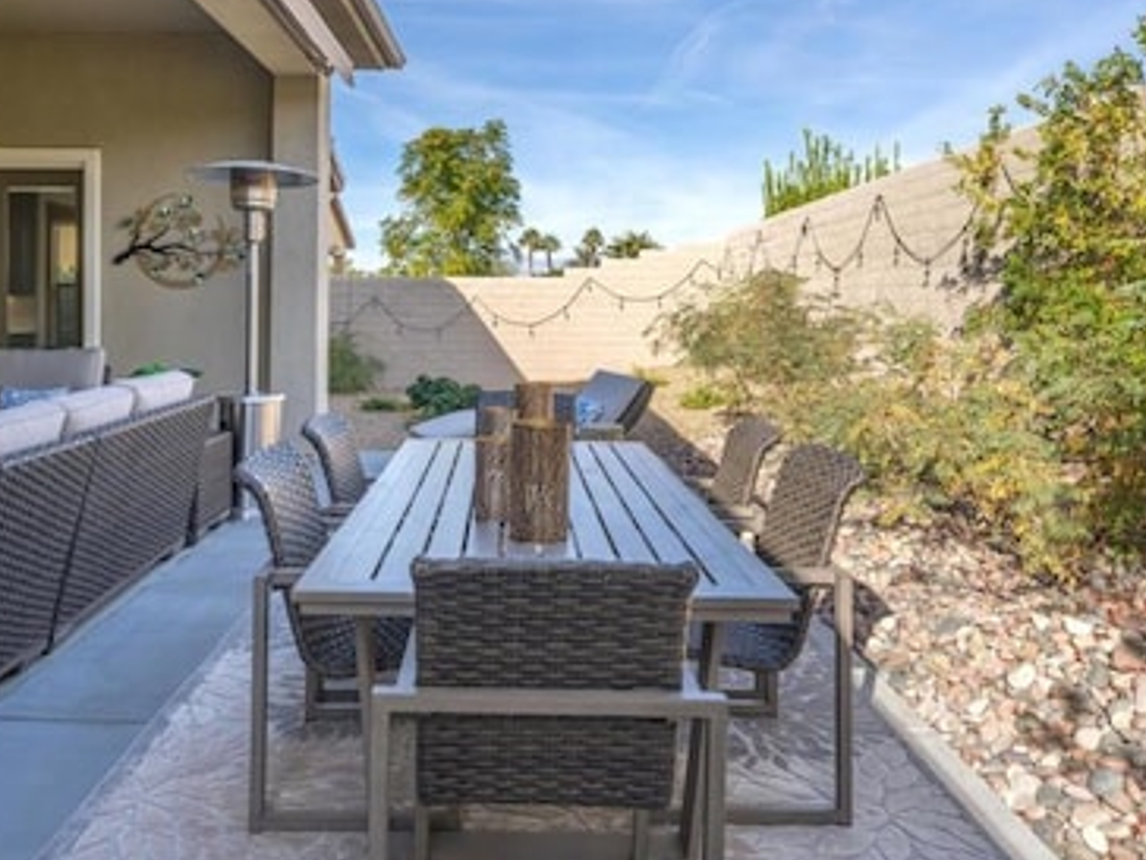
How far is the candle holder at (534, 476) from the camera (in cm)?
218.4
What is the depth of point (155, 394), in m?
4.289
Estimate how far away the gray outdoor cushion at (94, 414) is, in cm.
354.4
